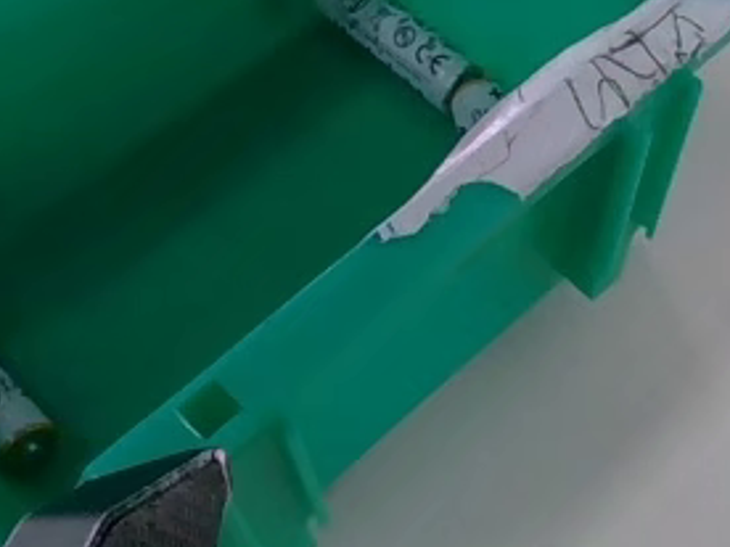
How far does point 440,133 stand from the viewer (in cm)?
25.0

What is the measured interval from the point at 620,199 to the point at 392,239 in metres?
0.059

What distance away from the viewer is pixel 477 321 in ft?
0.675

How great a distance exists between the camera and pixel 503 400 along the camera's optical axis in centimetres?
21.3

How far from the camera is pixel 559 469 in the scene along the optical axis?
0.205 meters

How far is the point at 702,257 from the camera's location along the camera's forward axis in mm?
227

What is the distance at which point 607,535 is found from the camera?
197mm

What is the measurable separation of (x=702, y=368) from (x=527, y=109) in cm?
7.6

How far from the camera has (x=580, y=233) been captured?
0.682 ft

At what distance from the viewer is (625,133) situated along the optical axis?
18.6cm

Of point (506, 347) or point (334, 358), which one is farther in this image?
point (506, 347)

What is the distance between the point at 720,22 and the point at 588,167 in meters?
0.033

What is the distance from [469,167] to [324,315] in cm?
3.4

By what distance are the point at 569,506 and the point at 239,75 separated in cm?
13.4

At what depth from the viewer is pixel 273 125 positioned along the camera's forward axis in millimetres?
255

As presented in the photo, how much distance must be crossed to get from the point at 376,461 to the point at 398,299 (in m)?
0.062

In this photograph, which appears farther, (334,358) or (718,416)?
(718,416)

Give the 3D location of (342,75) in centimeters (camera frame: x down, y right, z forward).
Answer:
(-4.7, -0.5, 26.3)

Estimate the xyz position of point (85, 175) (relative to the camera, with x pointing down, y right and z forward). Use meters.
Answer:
(-0.022, -0.064, 0.250)

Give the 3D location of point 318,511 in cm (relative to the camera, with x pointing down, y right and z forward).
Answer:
(3.9, -0.7, 16.7)
